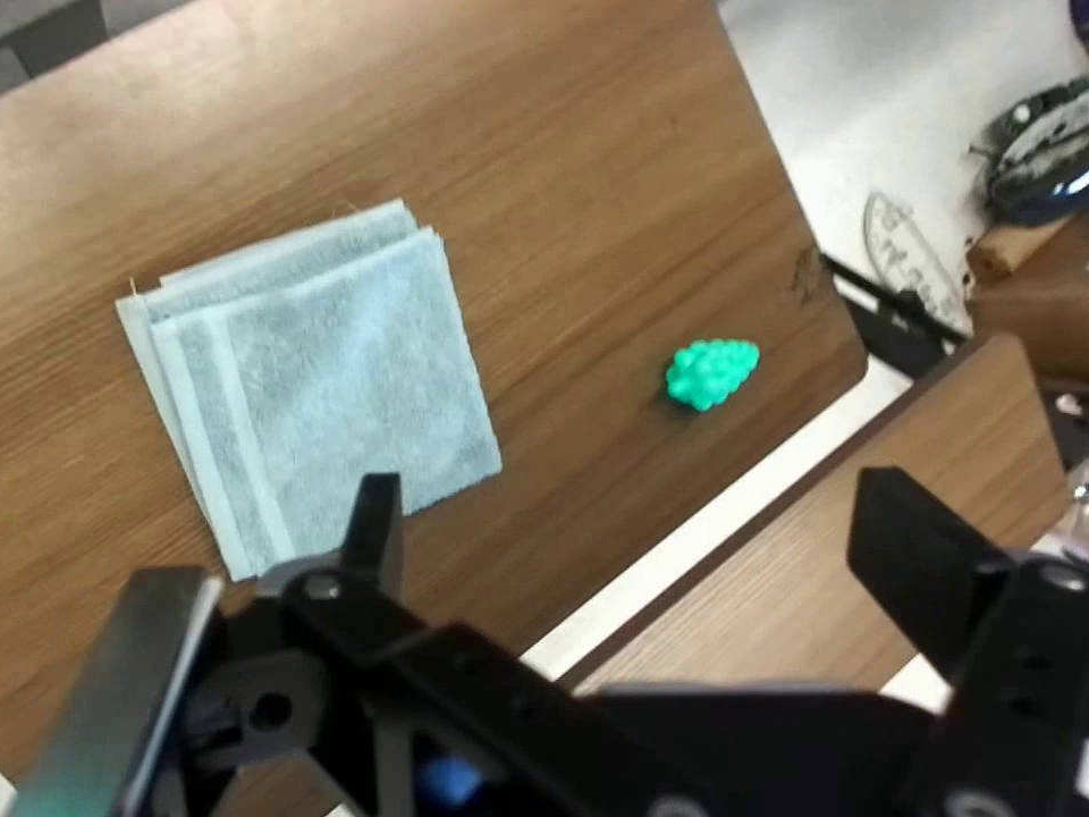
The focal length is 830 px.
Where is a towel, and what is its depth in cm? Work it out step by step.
Position in the image: (339, 386)
Opposite edges: (173, 441), (466, 332)
Apparent size = sqrt((466 - 173)**2 + (441 - 332)**2) = 313 px
True size ~ 18.4 cm
Depth = focal length * true size / apparent size = 830 * 18.4 / 313 = 48.8 cm
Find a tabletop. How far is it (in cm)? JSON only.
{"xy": [560, 159], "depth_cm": 53.4}
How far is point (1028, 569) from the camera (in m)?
0.114
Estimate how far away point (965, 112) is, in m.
1.429
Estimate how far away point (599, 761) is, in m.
0.075
